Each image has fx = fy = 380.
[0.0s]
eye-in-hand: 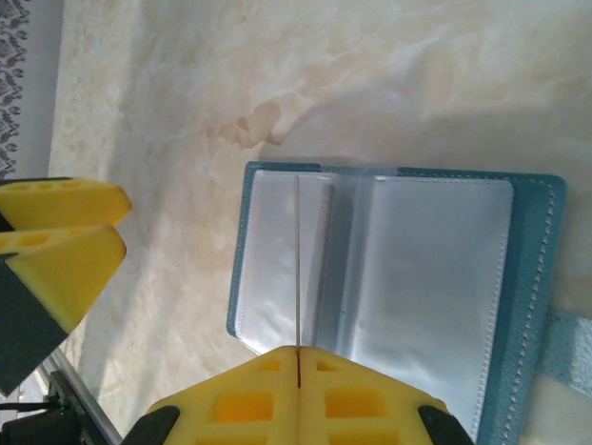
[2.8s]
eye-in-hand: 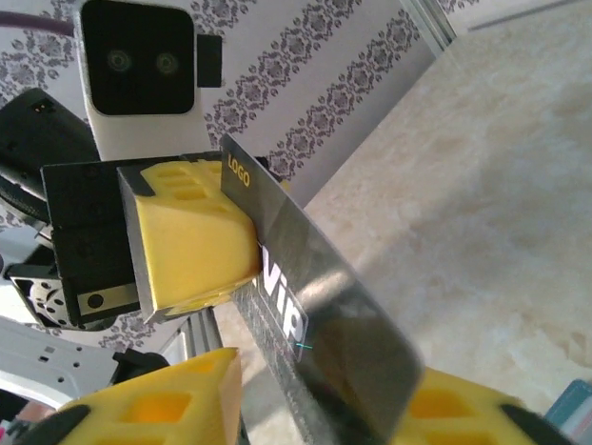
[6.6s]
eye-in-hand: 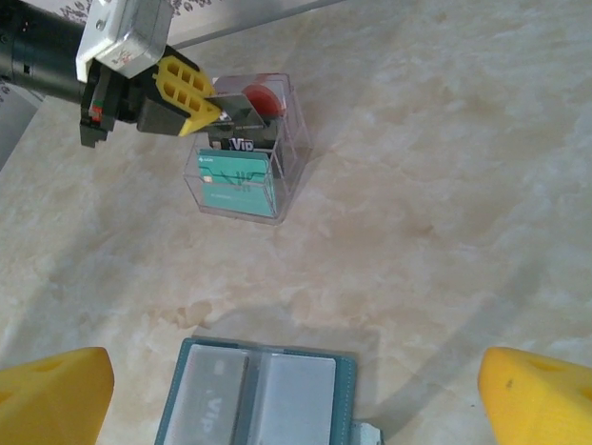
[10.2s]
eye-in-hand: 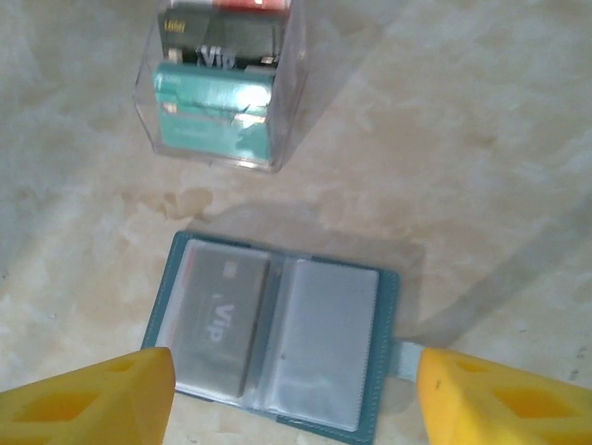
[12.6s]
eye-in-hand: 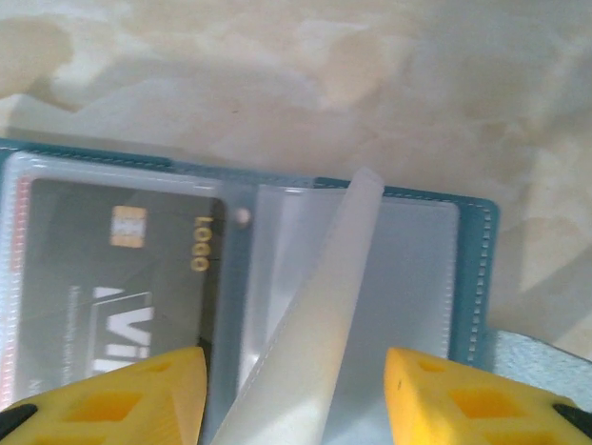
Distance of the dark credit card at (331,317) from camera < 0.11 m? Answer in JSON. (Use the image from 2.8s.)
{"answer": true}
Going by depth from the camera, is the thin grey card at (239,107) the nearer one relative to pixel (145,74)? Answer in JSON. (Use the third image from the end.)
{"answer": false}
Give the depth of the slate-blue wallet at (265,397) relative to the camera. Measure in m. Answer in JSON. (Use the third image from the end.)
{"answer_m": 0.278}
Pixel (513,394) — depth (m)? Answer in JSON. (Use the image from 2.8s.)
{"answer_m": 0.259}
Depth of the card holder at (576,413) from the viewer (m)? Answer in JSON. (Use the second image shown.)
{"answer_m": 0.222}
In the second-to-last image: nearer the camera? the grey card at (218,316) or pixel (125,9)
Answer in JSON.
{"answer": "grey card at (218,316)"}
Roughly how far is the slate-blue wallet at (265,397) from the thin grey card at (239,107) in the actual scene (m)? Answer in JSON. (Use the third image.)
{"answer_m": 0.232}
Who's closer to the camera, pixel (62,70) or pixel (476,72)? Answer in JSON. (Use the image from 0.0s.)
{"answer": "pixel (476,72)"}
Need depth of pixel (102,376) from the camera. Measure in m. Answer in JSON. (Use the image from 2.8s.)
{"answer_m": 0.378}
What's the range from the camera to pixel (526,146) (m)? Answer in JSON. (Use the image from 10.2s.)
{"answer_m": 0.256}
